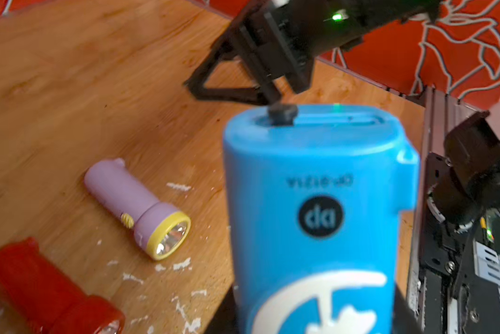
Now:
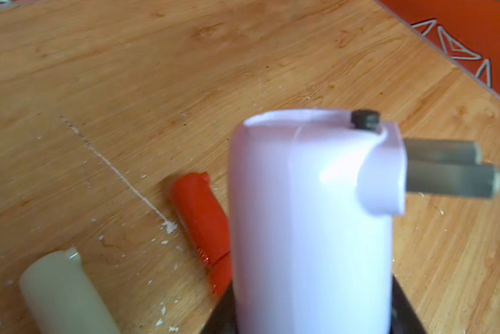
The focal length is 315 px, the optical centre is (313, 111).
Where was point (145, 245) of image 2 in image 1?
out of view
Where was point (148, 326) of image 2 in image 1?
out of view
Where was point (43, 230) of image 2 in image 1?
out of view
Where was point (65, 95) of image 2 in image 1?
out of view
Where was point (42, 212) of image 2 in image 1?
out of view
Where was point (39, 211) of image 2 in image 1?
out of view
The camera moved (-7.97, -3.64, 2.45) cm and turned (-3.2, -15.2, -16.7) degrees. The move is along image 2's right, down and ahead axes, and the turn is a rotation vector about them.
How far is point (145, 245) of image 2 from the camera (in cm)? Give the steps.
Same point in image 1: out of view, so can't triangulate
Depth ≈ 29.5 cm
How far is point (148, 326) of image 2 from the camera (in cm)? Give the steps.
Same point in image 1: out of view, so can't triangulate
Depth ≈ 26.1 cm
